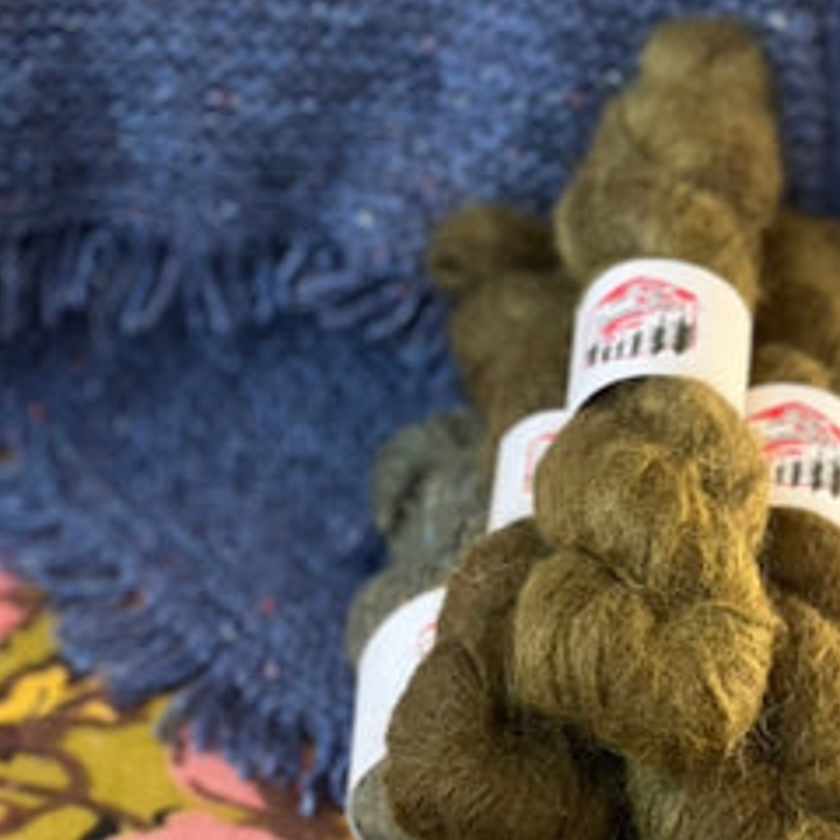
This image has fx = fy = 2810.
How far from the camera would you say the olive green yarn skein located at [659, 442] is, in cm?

The camera is 67.8cm from the olive green yarn skein located at [659, 442].

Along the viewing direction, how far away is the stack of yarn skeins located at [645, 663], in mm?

Depth: 626mm.

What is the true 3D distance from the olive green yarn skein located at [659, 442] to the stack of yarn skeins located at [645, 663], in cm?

7.3cm or so.

